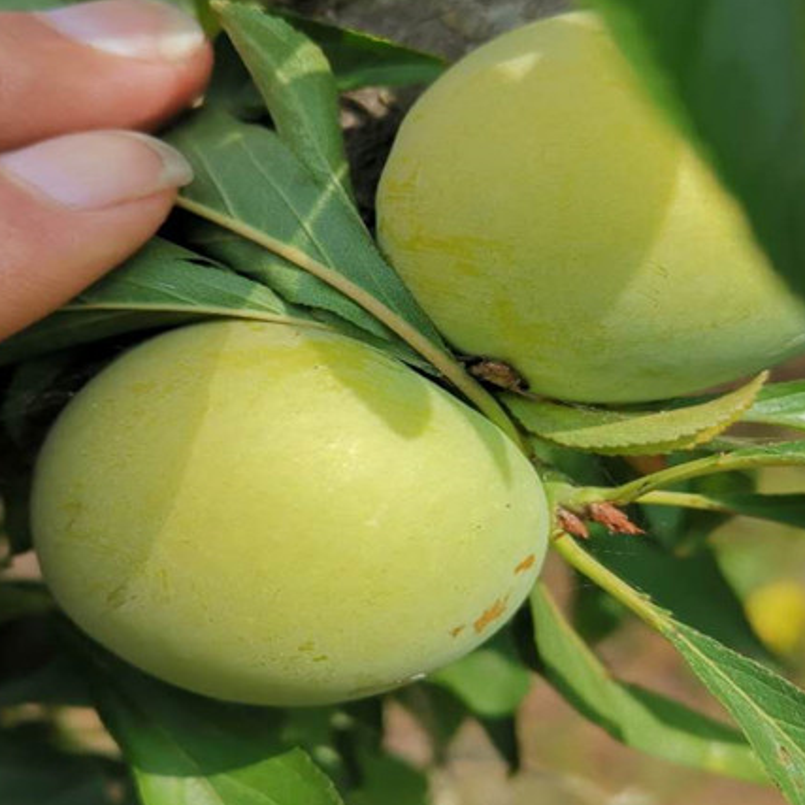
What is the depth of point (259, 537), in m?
0.16
